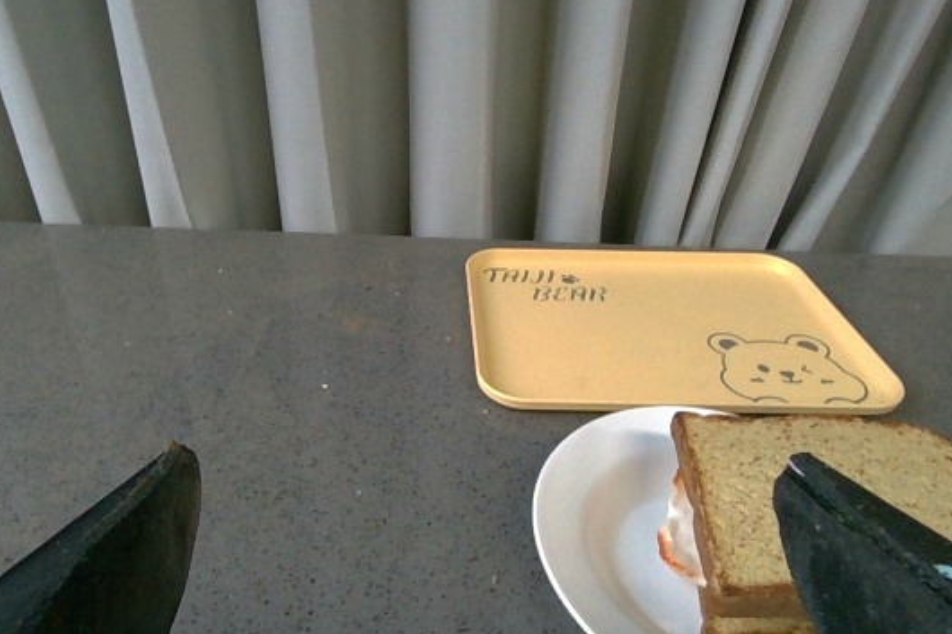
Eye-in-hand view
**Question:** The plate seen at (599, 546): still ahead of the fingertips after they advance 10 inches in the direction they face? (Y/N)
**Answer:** N

